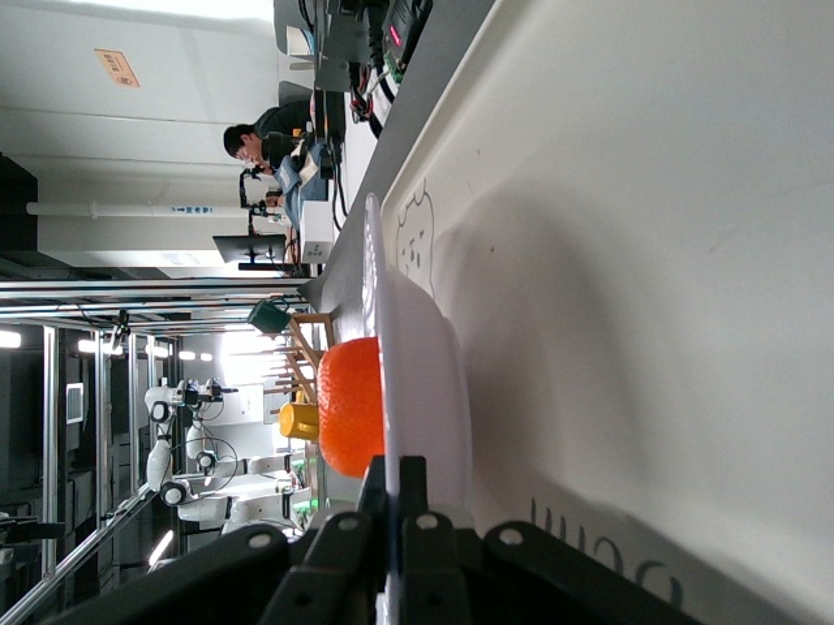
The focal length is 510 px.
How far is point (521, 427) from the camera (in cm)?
19.6
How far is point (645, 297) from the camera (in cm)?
12.7
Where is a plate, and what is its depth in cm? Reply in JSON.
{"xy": [424, 378], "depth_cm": 16.8}
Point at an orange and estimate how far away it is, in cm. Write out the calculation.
Pixel: (352, 439)
Endpoints: (348, 342), (352, 476)
Apparent size = √((352 − 348)² + (476 − 342)²) = 134 px
Real size ≈ 5.5 cm
Distance from the camera = focal length × real size / apparent size = 510 × 5.5 / 134 = 20.9 cm
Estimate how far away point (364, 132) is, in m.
0.659
